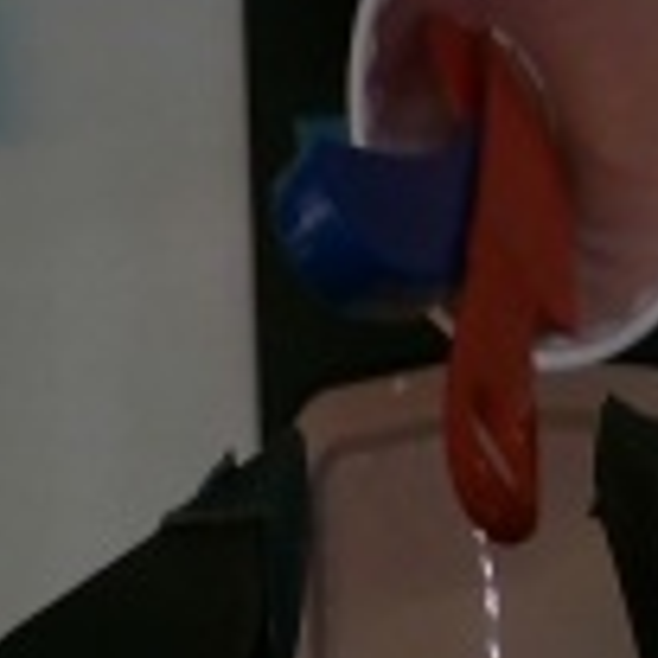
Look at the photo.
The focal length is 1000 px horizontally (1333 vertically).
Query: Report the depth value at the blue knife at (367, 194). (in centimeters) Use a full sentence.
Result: Measured from the camera, the blue knife at (367, 194) is 20.1 cm away.
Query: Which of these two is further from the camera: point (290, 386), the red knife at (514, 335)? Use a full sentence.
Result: Comparing point (290, 386) with the red knife at (514, 335), the object at greater depth is point (290, 386).
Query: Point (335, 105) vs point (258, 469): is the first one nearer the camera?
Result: No.
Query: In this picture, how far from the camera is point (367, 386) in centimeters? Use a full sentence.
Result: Relative to the camera, point (367, 386) sits at a depth of 33.2 cm.
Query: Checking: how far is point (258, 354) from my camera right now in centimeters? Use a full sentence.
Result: Point (258, 354) sits 33.1 cm from the camera.
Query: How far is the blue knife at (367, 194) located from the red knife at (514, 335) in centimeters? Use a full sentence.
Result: A straight line from the blue knife at (367, 194) to the red knife at (514, 335) would be 3.8 cm long.
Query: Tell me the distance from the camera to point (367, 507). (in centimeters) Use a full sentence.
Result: From the look of it, point (367, 507) is 33.6 cm from the camera.
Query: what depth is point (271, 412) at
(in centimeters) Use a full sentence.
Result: Point (271, 412) has a depth from the camera of 33.2 cm.
